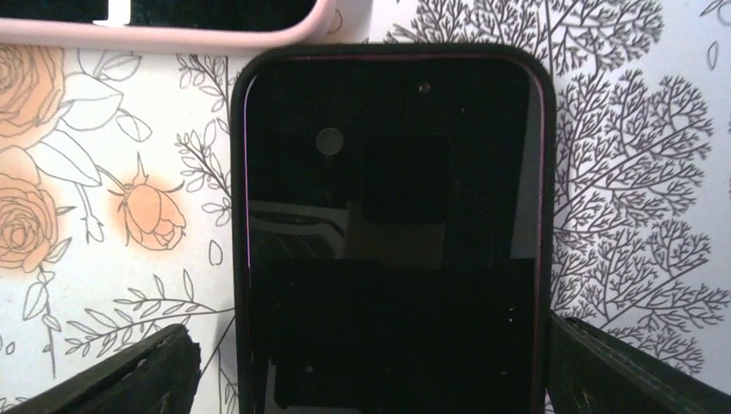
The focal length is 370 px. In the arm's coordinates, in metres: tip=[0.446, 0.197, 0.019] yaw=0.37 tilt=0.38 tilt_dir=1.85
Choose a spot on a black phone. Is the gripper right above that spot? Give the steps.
Black phone: at (388, 216)
Where the gripper would land: (374, 340)
Gap right in the picture ~ 0.004 m
Gap up in the picture ~ 0.033 m
Picture right, in the arm's axes = (cos(yaw), sin(yaw)) = (cos(0.37), sin(0.37)) = (0.932, 0.362)
Picture up, in the arm's axes = (-sin(yaw), cos(yaw)) = (-0.362, 0.932)
Move = gap right * picture right + gap up * picture up = 0.004 * (0.932, 0.362) + 0.033 * (-0.362, 0.932) = (-0.008, 0.032) m
Goal = tip + move = (0.446, 0.197) + (-0.008, 0.032) = (0.438, 0.229) m
Distance to move = sqrt((-0.008)**2 + 0.032**2) = 0.033 m
Lined up (within 0.02 m)? 0.033 >= 0.02, so no
